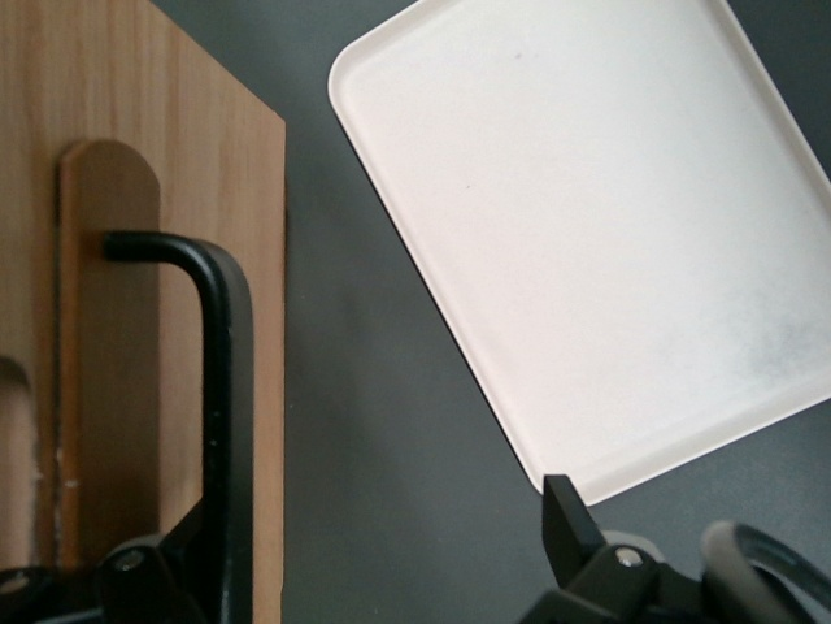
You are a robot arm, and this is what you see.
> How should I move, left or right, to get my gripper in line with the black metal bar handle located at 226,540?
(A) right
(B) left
(B) left
